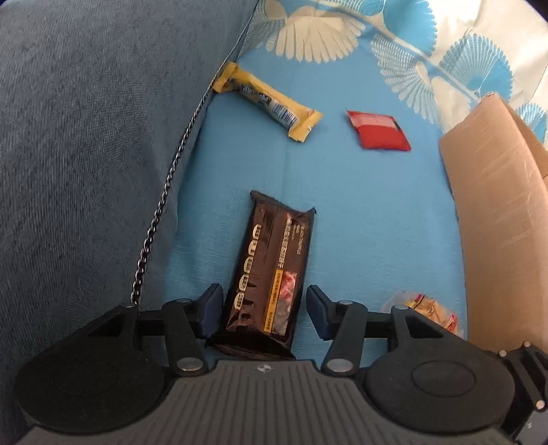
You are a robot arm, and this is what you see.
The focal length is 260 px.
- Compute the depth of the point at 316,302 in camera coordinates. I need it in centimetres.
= 11.7
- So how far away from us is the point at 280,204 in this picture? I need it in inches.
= 7.2
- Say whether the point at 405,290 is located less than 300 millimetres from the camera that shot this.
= Yes.
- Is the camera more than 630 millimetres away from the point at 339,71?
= No.
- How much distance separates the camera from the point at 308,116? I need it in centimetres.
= 22.4
